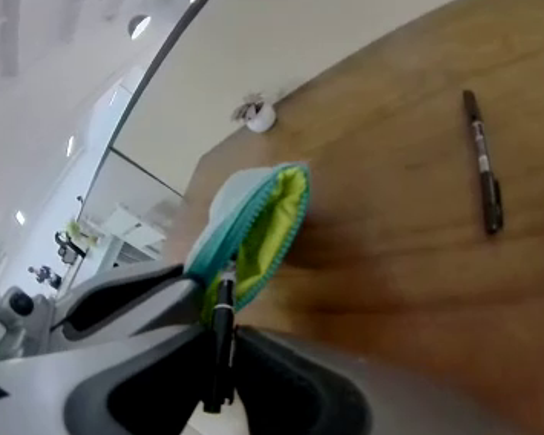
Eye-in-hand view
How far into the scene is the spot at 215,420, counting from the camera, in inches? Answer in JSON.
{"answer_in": 7.5}
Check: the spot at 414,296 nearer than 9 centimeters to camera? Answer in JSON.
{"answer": false}
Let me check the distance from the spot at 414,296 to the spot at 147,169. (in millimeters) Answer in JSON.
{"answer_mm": 887}
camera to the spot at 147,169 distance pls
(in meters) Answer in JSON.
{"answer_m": 0.786}
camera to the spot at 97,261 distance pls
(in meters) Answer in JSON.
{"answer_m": 1.136}
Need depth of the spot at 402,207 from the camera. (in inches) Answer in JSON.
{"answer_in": 7.8}
